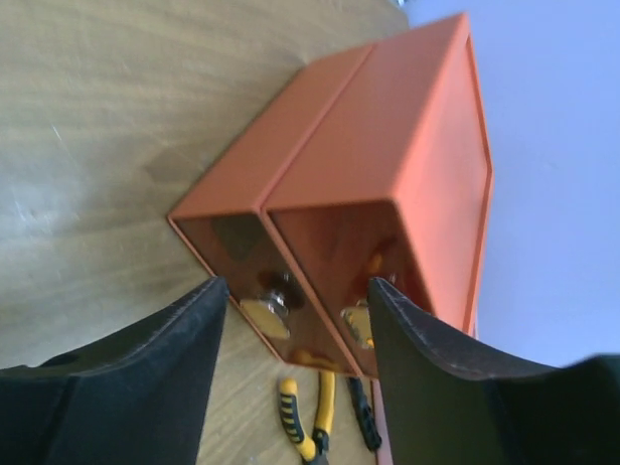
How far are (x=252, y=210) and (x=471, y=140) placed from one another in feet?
0.671

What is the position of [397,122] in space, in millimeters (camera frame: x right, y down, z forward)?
(46, -58, 209)

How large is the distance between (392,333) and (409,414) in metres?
0.022

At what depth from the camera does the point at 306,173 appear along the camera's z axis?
207 millimetres

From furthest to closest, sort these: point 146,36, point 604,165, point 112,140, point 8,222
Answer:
point 604,165 > point 146,36 > point 112,140 > point 8,222

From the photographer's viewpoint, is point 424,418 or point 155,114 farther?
point 155,114

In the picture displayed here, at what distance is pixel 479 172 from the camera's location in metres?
0.342

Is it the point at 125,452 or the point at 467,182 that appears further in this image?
the point at 467,182

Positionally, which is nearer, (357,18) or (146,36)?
(146,36)

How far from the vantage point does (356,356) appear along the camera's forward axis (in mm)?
264

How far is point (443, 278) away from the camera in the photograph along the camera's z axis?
0.723 ft

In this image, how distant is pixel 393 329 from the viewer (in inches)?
4.02

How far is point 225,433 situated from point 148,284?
4.94 inches

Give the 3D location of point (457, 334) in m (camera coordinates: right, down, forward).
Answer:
(0.034, 0.023, 0.089)

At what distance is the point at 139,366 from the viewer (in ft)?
0.249

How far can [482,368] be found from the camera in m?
0.065

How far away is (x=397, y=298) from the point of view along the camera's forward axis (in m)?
0.118

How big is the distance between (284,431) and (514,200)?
1.775 ft

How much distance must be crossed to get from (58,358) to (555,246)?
2.370ft

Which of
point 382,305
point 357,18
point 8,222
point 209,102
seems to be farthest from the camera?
point 357,18

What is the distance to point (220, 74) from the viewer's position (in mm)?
285

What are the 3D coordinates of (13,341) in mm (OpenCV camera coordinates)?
(-131, 48, 172)

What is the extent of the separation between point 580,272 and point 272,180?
0.623 m
